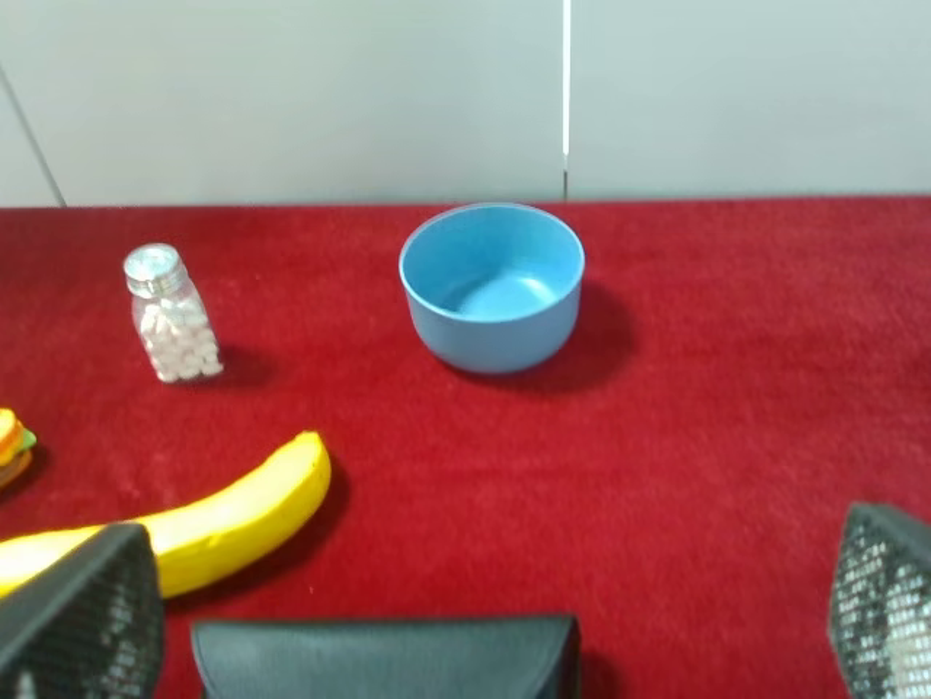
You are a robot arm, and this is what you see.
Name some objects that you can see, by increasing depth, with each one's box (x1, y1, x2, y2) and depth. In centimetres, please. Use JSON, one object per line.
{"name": "yellow banana", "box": [0, 433, 332, 597], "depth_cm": 42.9}
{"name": "clear glass bottle", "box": [124, 243, 223, 383], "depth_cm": 51.9}
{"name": "blue bowl", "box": [399, 204, 585, 374], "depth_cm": 59.4}

